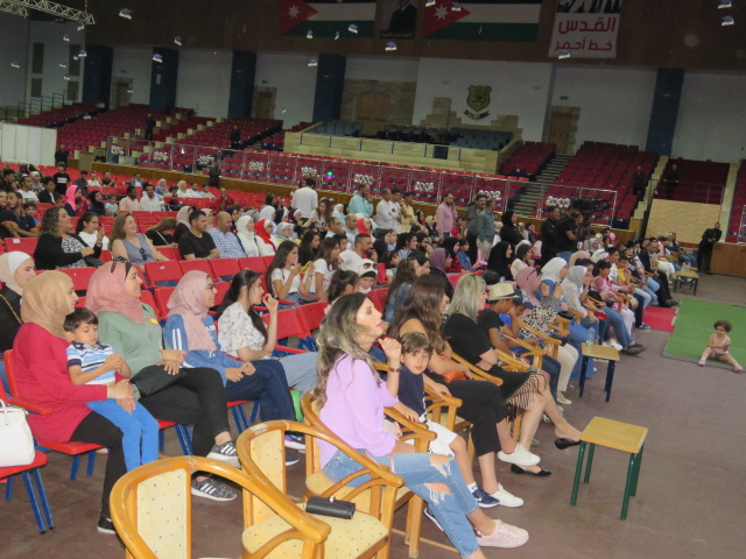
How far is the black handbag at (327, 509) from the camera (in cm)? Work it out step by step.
Edges: (305, 503), (355, 511)
Real size ≈ 19.1 cm
Apparent size = √((355 - 305)² + (511 - 503)²) = 51 px
Focal length ≈ 690 px
Distance = focal length × real size / apparent size = 690 × 19.1 / 51 = 258.4 cm
